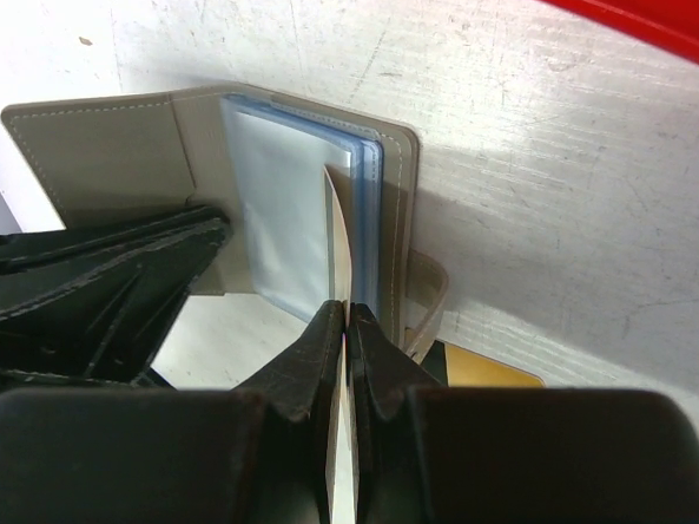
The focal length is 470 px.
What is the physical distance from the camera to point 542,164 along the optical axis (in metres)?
0.111

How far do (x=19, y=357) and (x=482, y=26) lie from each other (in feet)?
0.594

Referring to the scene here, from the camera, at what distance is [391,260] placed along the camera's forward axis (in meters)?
0.158

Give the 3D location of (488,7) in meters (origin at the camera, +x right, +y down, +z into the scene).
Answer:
(0.031, -0.056, 0.100)

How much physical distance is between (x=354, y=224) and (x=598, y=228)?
0.240ft

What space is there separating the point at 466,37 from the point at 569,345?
8.9cm

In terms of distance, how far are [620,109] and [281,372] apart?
0.087 metres

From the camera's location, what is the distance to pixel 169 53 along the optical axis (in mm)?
188

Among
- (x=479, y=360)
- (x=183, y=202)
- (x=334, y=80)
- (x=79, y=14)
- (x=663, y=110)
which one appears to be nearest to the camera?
(x=663, y=110)

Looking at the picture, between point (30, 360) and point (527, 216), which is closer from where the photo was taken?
point (527, 216)

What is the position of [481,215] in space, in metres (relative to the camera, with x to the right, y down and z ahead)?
(0.037, -0.013, 0.130)

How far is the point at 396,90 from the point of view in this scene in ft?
0.416

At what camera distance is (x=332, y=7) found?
0.126 m

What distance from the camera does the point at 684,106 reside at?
87mm

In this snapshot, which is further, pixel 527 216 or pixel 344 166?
pixel 344 166

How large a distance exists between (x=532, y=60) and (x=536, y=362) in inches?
3.53

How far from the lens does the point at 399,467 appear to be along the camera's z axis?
0.039m

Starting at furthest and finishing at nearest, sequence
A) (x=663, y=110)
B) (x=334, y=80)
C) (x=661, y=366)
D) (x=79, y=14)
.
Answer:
1. (x=79, y=14)
2. (x=334, y=80)
3. (x=661, y=366)
4. (x=663, y=110)

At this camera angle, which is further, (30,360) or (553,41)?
(30,360)

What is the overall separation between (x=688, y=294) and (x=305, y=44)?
0.122 m

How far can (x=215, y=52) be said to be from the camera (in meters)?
0.169

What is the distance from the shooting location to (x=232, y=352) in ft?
1.046

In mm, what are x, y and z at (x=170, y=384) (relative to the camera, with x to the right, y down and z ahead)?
(-189, 128, 492)
